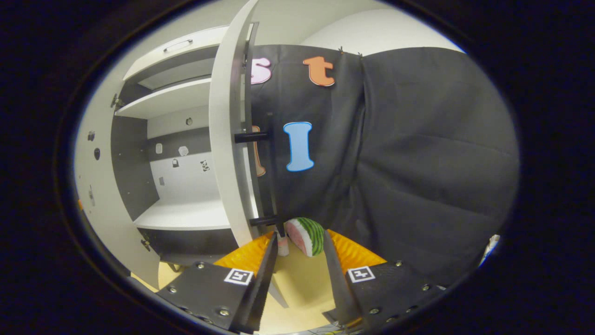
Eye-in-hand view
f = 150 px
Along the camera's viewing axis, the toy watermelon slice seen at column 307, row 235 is 375 millimeters out.
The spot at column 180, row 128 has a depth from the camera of 281 millimeters.
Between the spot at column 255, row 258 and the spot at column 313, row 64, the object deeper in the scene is the spot at column 313, row 64.
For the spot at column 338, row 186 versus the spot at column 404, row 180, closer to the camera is the spot at column 404, row 180.
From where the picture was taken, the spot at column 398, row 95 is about 386 millimeters away.
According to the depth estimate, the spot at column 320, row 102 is 501 millimeters from the camera.
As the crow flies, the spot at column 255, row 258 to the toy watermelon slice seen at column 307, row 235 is 317 millimeters.
